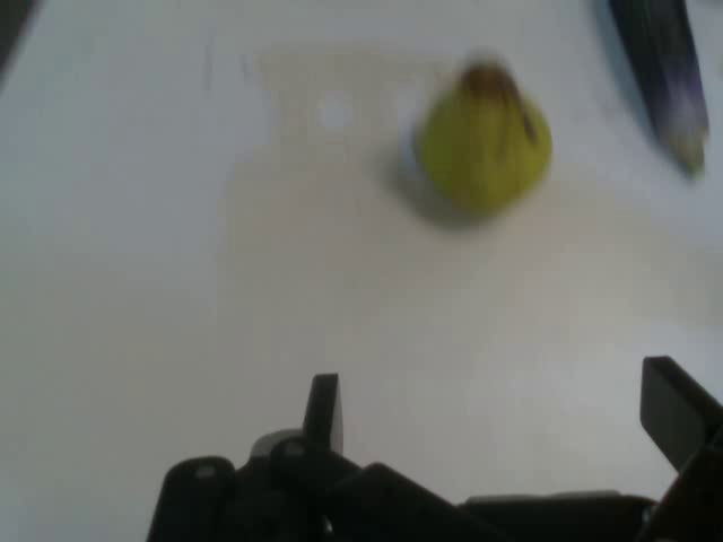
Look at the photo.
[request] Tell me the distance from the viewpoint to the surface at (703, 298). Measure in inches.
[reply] 16.4
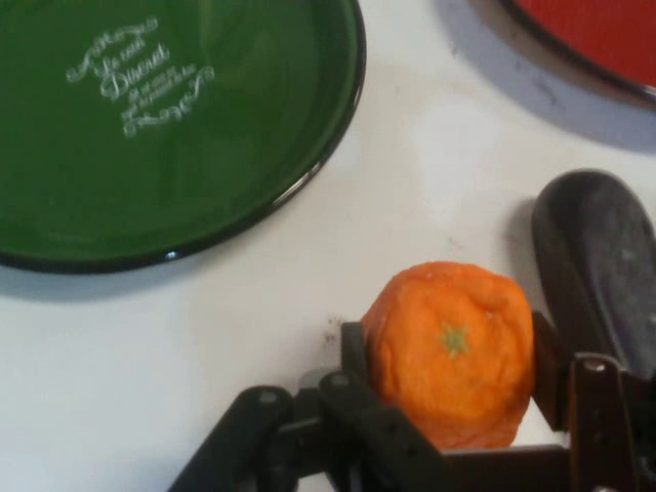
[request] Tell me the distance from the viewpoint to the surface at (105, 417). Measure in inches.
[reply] 9.4
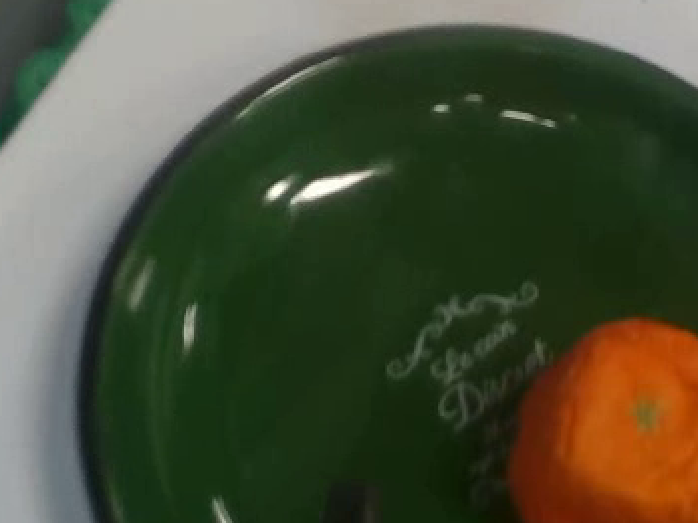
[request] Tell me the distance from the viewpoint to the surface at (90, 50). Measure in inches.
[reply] 15.5
